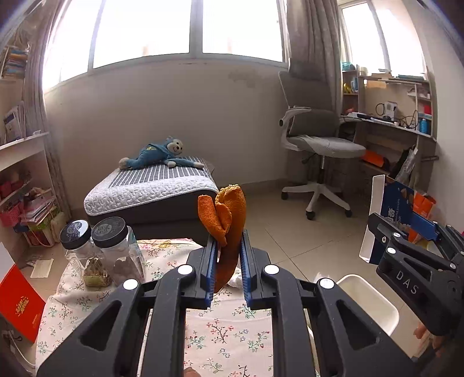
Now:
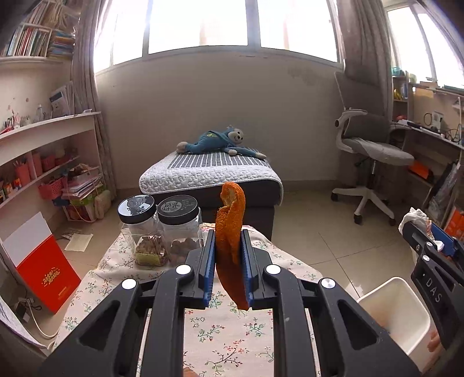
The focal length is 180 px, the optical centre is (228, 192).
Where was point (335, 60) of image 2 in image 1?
[280, 60]
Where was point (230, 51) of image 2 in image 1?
[171, 59]
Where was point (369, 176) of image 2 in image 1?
[320, 171]
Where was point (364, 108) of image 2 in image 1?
[309, 105]
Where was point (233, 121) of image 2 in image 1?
[175, 132]
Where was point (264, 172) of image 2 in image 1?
[199, 182]
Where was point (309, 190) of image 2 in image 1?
[259, 191]
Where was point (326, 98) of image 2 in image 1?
[269, 99]
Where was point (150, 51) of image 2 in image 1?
[95, 66]
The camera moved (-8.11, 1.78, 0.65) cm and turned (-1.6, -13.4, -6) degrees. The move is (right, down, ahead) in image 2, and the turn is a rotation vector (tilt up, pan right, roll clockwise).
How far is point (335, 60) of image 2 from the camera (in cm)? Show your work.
Match in image 1: (280, 60)
Lens distortion: too large to triangulate
Depth ≈ 96.5 cm
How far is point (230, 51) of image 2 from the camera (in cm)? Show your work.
Match in image 1: (171, 59)
Lens distortion: too large to triangulate
Depth ≈ 93.4 cm
